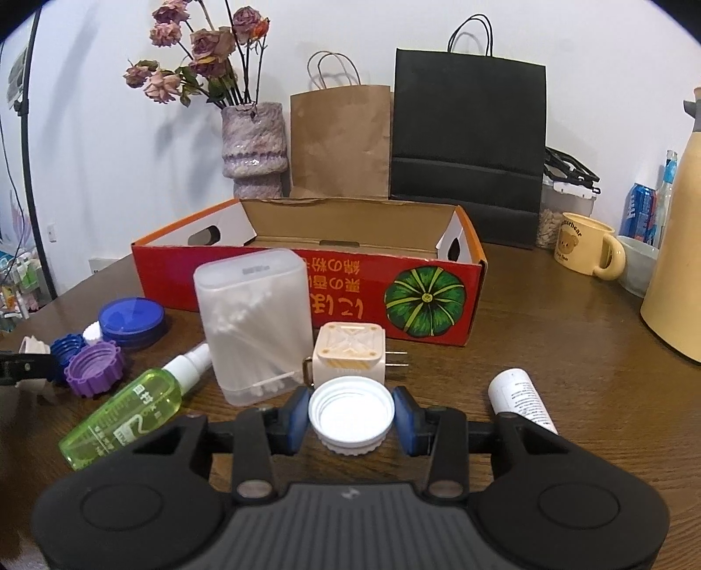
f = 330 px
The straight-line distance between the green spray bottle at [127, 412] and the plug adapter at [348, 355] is 133 mm.
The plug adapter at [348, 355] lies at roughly 186 mm from the camera.
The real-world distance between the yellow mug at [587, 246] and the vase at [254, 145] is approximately 584 mm.
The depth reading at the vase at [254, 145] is 521 mm.
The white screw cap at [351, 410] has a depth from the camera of 128 mm.
